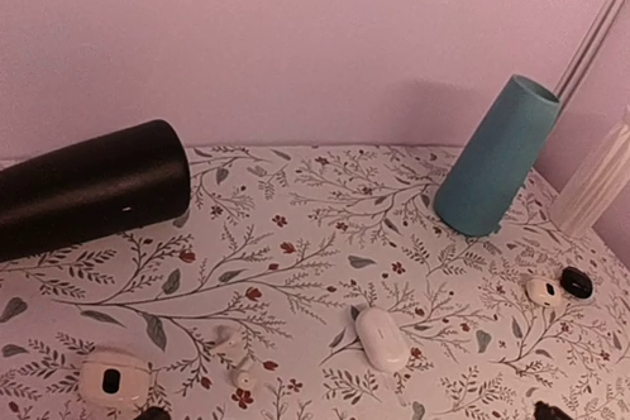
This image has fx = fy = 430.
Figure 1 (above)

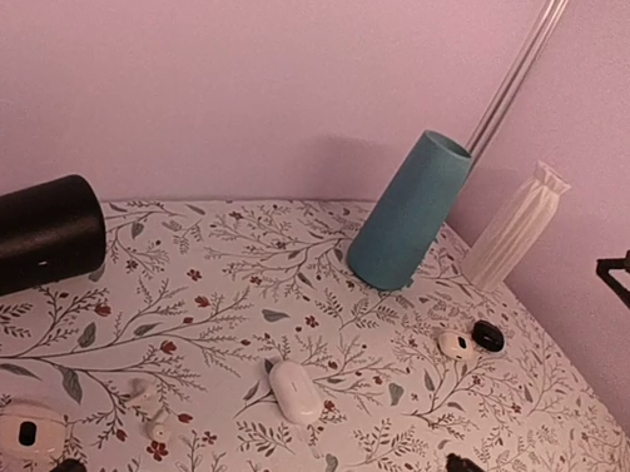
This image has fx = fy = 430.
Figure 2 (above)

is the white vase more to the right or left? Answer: Right.
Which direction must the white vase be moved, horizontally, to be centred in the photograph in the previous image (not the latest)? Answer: Left.
